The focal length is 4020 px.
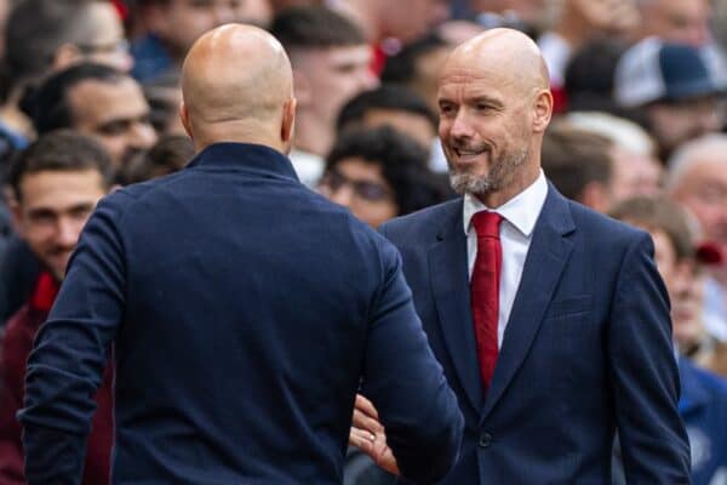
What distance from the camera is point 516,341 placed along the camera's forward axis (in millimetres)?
10500

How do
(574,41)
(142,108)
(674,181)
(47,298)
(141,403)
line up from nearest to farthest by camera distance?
(141,403) → (47,298) → (142,108) → (674,181) → (574,41)

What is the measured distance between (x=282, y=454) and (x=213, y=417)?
22cm

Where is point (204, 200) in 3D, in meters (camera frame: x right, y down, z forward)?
(-0.37, -0.10, 9.44)

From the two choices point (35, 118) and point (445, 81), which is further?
point (35, 118)

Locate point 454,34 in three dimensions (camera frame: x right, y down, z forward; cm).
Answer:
(53, -121, 2341)

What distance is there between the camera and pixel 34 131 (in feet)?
59.7

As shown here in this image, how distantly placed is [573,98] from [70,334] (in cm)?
1535

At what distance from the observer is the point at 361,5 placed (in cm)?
2605

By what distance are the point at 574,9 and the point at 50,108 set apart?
10.1m

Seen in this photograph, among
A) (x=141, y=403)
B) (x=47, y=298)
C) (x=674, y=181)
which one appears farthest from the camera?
(x=674, y=181)

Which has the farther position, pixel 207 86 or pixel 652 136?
pixel 652 136

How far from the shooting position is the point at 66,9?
2042 cm

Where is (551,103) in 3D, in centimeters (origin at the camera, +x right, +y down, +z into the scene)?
(50, -37, 1072)

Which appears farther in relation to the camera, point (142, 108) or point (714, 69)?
point (714, 69)

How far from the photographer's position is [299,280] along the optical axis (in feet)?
30.6

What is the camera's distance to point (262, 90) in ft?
31.2

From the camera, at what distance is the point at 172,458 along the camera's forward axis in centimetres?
927

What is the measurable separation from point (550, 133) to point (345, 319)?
10061mm

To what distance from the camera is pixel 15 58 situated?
20297mm

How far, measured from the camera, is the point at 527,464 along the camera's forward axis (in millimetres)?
10492

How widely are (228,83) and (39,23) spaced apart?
35.9 feet

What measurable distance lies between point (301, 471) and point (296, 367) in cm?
28
